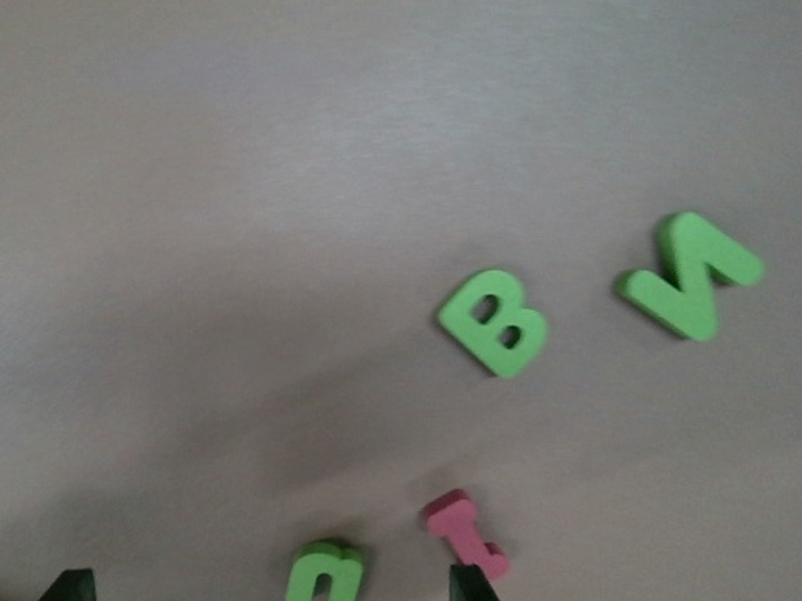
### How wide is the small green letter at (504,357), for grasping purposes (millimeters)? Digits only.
23

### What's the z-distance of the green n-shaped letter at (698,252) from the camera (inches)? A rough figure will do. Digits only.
7

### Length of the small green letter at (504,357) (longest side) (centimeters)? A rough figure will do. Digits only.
3

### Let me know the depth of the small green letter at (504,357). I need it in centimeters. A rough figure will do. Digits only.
19

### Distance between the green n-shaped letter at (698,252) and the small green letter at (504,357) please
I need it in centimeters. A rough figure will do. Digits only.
7

